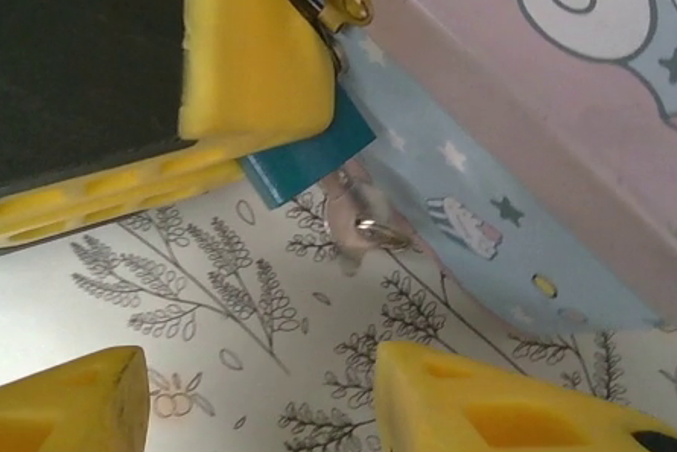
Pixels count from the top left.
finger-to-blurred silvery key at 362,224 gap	6.9 cm
